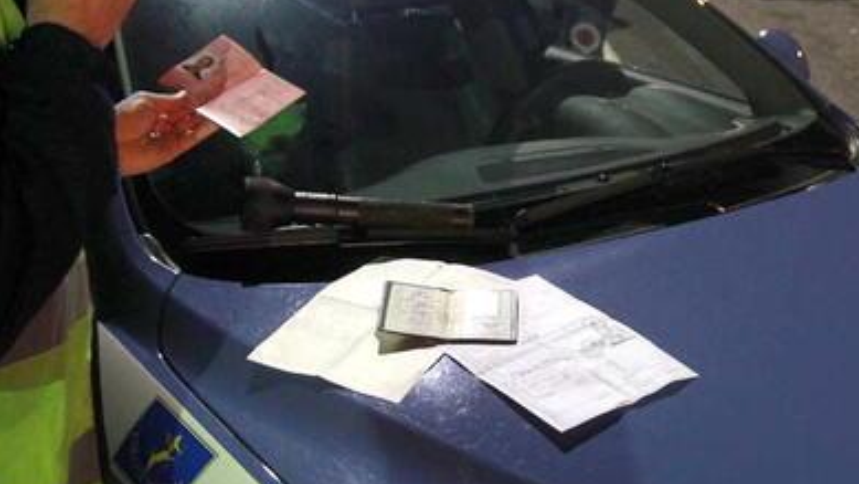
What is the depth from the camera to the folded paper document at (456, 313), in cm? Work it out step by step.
Opposite edges: (379, 312), (520, 319)
Real span across the view ≈ 20.3 cm
Span in the image = √((520 - 379)² + (319 - 312)²) = 141 px
Focal length ≈ 1340 px
Depth = focal length × real span / span in the image = 1340 × 20.3 / 141 = 192.9 cm
